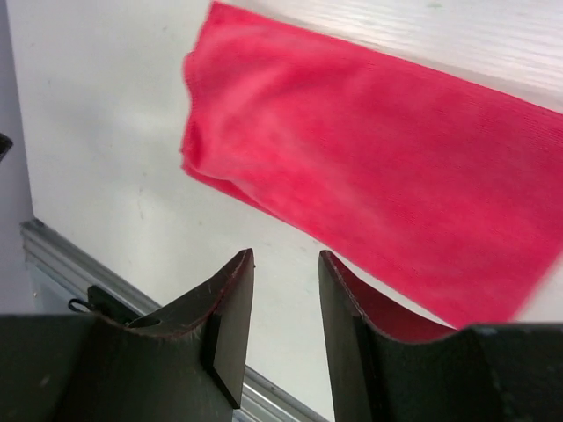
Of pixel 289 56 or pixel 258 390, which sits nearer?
pixel 289 56

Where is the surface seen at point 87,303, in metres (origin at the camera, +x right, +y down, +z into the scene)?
(-0.304, 0.132, 0.518)

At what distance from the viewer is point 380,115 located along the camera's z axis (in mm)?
236

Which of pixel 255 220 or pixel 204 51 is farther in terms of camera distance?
pixel 255 220

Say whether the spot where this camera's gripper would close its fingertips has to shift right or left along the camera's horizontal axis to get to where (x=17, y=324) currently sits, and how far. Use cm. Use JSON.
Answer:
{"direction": "left", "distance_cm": 2.5}

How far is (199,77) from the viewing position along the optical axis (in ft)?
0.950

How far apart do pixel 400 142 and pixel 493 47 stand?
74mm

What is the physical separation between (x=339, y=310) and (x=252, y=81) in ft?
0.736

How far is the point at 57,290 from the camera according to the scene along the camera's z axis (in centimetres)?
58.0

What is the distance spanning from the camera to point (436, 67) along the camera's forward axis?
217 millimetres

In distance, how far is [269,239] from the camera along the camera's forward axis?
326 millimetres

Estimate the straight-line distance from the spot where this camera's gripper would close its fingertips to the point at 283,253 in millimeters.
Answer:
173

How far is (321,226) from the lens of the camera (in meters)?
0.280

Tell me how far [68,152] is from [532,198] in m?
0.513

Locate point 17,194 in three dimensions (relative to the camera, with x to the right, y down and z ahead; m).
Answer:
(-0.446, -0.036, 0.562)

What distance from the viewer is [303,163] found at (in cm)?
27.3

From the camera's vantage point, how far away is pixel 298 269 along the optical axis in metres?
0.319

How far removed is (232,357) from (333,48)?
0.716 feet

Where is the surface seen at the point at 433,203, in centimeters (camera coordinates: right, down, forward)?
(9.7, -0.9, 23.2)

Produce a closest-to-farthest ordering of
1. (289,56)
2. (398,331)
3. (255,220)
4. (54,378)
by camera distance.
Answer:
(54,378)
(398,331)
(289,56)
(255,220)

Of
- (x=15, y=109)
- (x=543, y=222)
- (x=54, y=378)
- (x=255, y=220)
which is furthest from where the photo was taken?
(x=15, y=109)

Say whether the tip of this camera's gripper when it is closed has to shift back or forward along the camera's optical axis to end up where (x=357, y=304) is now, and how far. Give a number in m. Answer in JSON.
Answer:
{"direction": "back", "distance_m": 0.063}

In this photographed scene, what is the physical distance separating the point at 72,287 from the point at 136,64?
1.275ft

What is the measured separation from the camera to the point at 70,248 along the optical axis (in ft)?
1.754

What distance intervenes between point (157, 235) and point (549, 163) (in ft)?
1.239

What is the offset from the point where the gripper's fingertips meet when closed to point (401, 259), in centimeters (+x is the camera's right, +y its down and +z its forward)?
(8.4, 1.4, 10.3)

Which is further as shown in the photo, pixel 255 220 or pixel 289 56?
pixel 255 220
